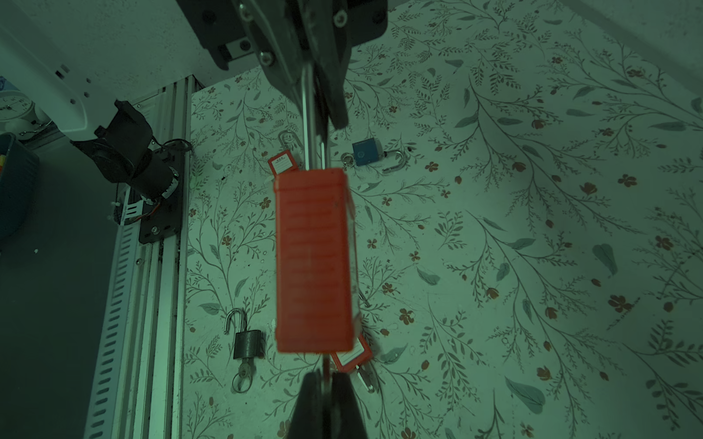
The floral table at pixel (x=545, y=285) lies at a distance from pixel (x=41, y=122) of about 1081 mm.
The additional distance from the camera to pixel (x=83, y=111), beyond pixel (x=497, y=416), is 56 mm.
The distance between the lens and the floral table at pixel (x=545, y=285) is 323 mm.
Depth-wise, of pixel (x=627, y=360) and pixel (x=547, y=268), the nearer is pixel (x=627, y=360).
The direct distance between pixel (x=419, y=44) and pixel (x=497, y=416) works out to 544 mm.
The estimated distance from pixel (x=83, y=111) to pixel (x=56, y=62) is 51 mm.
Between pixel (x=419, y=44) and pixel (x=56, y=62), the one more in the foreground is pixel (x=56, y=62).
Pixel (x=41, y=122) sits 671 mm from the camera.
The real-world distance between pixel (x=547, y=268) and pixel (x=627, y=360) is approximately 93 mm.
